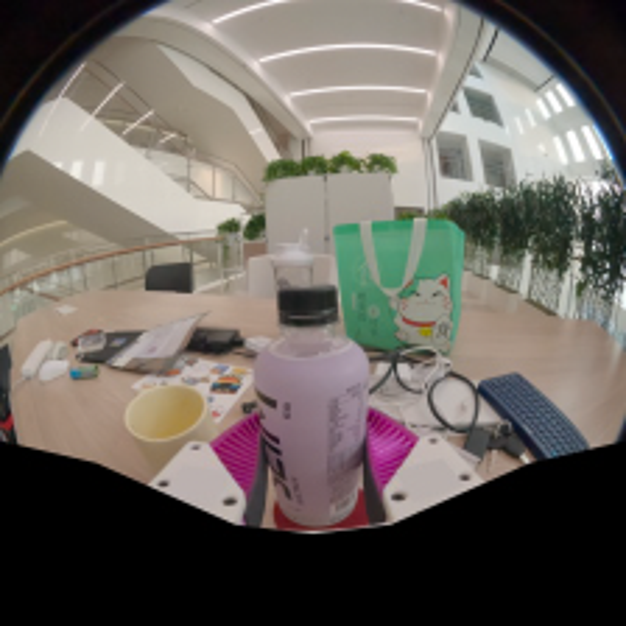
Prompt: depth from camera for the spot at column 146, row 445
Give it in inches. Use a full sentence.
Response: The spot at column 146, row 445 has a depth from the camera of 5.8 in.

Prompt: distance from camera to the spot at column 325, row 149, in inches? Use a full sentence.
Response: Along the camera's viewing axis, the spot at column 325, row 149 is 237.6 in out.

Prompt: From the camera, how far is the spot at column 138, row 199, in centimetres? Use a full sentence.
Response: From the lens, the spot at column 138, row 199 is about 278.0 cm away.

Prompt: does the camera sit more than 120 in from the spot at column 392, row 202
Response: no

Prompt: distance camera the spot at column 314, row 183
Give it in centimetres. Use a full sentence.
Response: In this image, the depth of the spot at column 314, row 183 is roughly 264.3 cm.

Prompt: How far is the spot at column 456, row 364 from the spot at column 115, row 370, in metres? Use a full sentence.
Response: The segment joining the spot at column 456, row 364 and the spot at column 115, row 370 has a length of 0.704 m.

